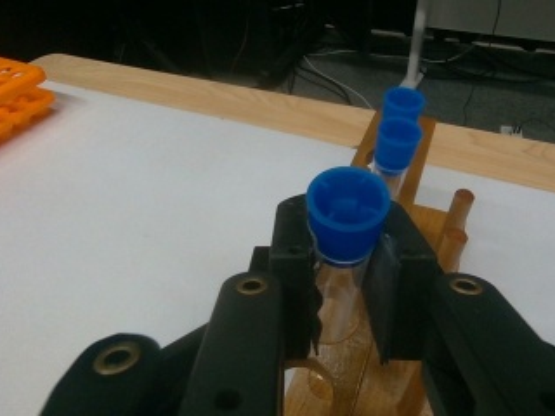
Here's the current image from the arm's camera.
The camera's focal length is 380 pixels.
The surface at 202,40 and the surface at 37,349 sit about 57.7in from each other.
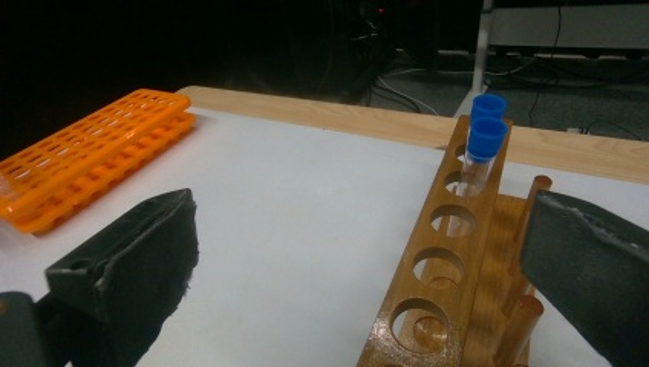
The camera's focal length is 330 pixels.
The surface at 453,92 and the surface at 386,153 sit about 60.2in from each other.
